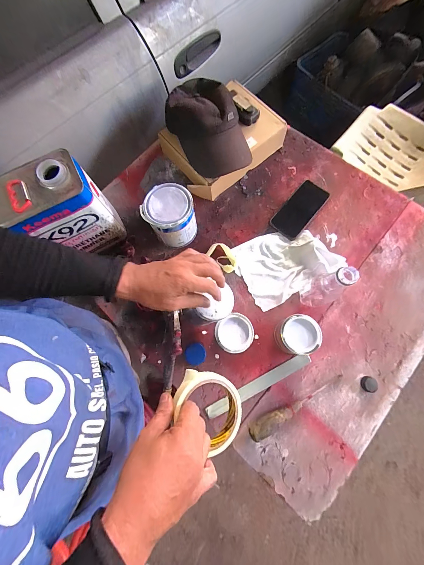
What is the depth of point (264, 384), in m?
0.53
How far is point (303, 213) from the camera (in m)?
0.64
